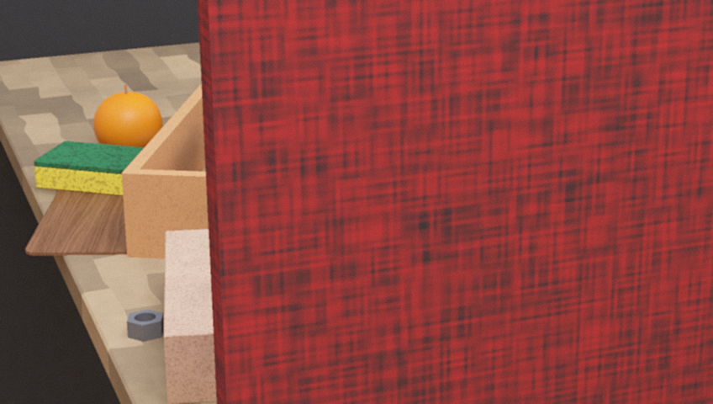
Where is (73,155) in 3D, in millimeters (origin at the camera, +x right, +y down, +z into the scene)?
(-270, -45, 1471)

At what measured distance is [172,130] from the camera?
1393 millimetres

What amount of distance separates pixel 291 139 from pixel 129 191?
0.61m

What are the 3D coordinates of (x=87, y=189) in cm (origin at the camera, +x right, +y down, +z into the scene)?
(-25.3, -1.1, 144.9)

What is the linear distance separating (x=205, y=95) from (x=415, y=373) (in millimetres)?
177

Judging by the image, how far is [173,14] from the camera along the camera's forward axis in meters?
1.98

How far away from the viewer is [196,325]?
1.05 m

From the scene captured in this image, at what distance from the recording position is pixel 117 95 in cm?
153.7

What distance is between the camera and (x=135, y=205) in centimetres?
128.9

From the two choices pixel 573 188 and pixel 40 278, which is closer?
pixel 573 188

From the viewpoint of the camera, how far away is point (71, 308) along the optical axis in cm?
206.5

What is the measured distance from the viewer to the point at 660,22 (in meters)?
0.74

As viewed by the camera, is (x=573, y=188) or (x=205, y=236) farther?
(x=205, y=236)

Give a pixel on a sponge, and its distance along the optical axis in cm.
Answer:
[84, 167], 144.2 cm

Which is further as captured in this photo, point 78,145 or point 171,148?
point 78,145

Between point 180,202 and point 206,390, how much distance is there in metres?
0.27

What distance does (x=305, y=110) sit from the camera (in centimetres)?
69.4

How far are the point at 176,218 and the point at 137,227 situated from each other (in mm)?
35
